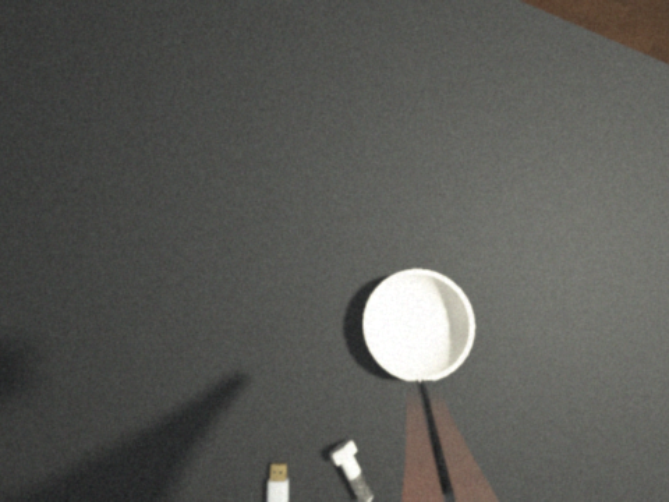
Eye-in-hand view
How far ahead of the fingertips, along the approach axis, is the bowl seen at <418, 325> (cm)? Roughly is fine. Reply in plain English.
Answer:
Moving straight along its axis, the tool tip reaches the level of the bowl seen at <418, 325> after 15 centimetres.
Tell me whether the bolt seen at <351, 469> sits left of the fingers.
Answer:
Yep.
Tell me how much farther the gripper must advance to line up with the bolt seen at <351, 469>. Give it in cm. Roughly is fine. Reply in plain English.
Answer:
The forward offset of the bolt seen at <351, 469> from the gripper's fingertips along the gripper's axis is 9 centimetres.
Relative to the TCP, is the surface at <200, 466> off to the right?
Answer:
Nope.
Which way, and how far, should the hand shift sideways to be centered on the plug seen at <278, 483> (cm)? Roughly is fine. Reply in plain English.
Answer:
For the fingers to line up with the plug seen at <278, 483>, the hand should shift 9 centimetres to the left.
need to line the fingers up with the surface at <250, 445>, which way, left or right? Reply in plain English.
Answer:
With respect to the fingers, the surface at <250, 445> is located on the left.
